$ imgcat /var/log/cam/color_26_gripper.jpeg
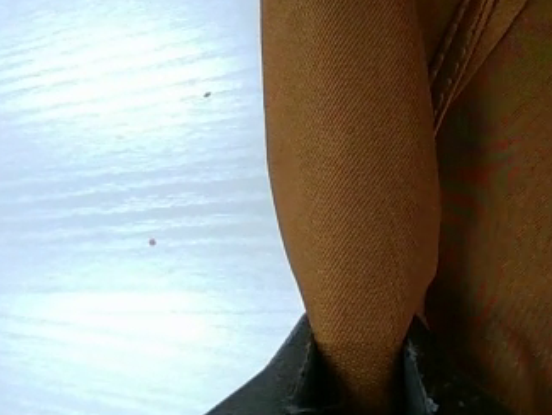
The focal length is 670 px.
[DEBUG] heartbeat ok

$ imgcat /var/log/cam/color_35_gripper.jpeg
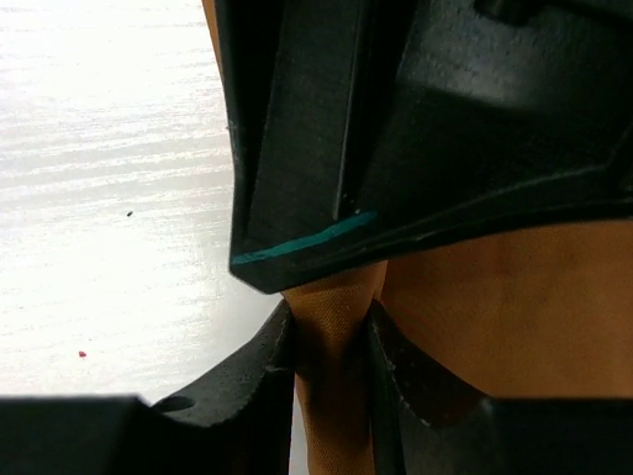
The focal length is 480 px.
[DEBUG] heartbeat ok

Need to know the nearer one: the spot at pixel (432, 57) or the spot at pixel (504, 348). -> The spot at pixel (432, 57)
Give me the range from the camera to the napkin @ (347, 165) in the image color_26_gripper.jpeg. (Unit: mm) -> 122 millimeters
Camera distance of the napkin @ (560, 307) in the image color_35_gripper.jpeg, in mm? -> 163 millimeters
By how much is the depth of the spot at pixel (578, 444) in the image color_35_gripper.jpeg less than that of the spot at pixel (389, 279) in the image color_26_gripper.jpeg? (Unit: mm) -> 89 millimeters
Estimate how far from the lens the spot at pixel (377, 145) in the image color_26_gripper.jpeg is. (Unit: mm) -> 122 millimeters
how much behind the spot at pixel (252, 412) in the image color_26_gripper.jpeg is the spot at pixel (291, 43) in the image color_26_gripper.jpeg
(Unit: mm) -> 34 millimeters
